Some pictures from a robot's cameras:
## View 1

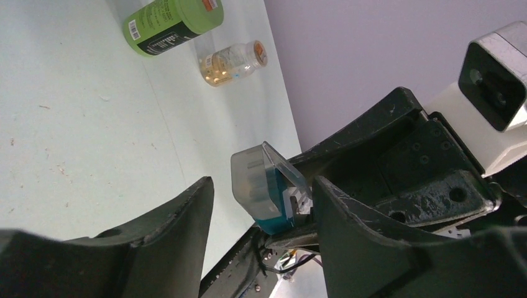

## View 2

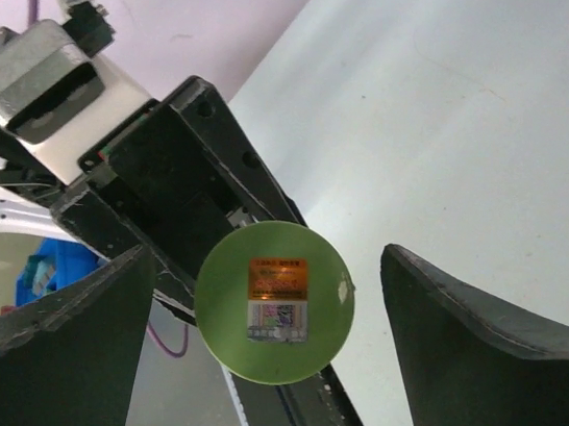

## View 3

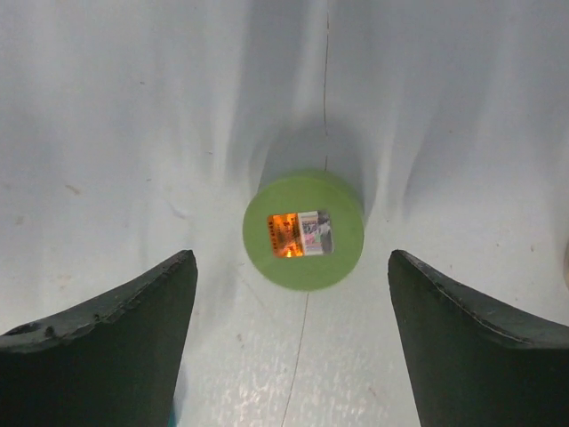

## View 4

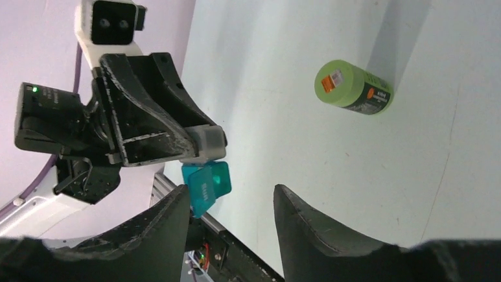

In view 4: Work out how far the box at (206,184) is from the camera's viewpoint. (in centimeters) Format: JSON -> {"answer_cm": 20.3}
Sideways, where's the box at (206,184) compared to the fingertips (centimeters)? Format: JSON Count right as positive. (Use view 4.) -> {"right_cm": -1.9}
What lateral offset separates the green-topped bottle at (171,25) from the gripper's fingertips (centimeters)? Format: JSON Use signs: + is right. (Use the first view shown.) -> {"right_cm": -9.5}
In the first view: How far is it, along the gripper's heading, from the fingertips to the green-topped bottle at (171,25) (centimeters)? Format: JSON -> {"answer_cm": 19.2}
